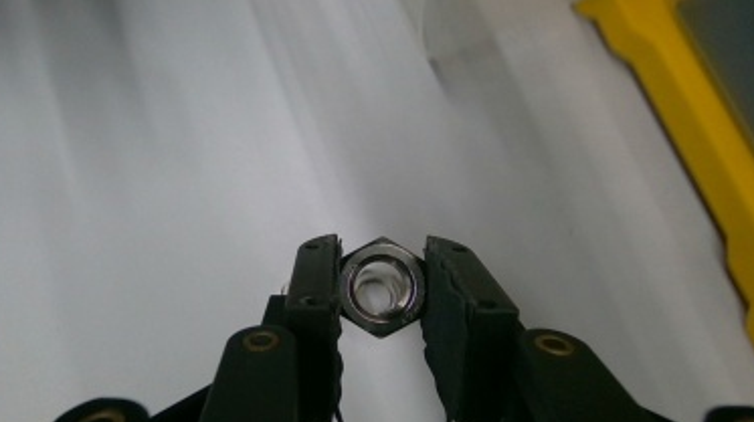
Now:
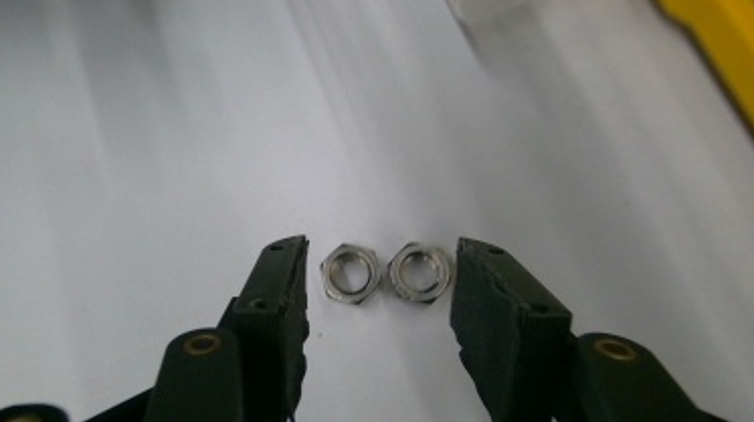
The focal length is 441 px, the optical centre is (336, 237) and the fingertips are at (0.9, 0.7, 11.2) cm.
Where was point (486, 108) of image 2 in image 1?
[449, 137]
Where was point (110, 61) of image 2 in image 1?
[78, 79]
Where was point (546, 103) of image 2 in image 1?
[504, 133]
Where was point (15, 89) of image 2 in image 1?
out of view
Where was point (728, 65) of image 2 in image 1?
[663, 105]
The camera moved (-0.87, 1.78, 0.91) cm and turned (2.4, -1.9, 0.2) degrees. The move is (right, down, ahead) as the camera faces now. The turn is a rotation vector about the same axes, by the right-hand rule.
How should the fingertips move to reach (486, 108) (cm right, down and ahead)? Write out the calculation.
In image 1: (449, 137)
Lens distortion: small
Corrected for the turn = (449, 137) rotated by (-2.4, 1.9, -0.2) degrees = (463, 155)
Disparity in y = 155 - 108 = 47 px
Pixels from centre = 155 - 237 = -82 px
Depth = (focal length * move down - pixels from centre * move ahead) / disparity = (441 * 1.78 - (-82) * 0.91) / 47 = (784.98 - (-74.62)) / 47 = 859.6 / 47 = 18.3 cm
Right of the camera = (x - centre x) * depth / focal length = (486 - 336) * 18.3 / 441 = 6.2 cm
Down from the camera = (y - centre y) * depth / focal length = (108 - 237) * 18.3 / 441 = -5.4 cm
Offset = (right, down, depth) - fingertips = (6.2, -5.4, 18.3) - (0.9, 0.7, 11.2) = (5.3, -6.1, 7.1) cm
If I closed now, would that point be between the fingertips? no
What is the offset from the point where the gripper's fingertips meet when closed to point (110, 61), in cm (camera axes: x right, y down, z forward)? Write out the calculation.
In image 1: (78, 79)
Lens distortion: small
Corrected for the turn = (78, 79) rotated by (-2.4, 1.9, -0.2) degrees = (100, 103)
Disparity in y = 103 - 61 = 42 px
Pixels from centre = 103 - 237 = -134 px
Depth = (focal length * move down - pixels from centre * move ahead) / disparity = (441 * 1.78 - (-134) * 0.91) / 42 = (784.98 - (-121.94)) / 42 = 906.92 / 42 = 21.6 cm
Right of the camera ≈ -11.2 cm
Down from the camera ≈ -8.7 cm
Offset = (right, down, depth) - fingertips = (-11.2, -8.7, 21.6) - (0.9, 0.7, 11.2) = (-12.1, -9.4, 10.4) cm
If I closed now, would that point be between the fingertips? no
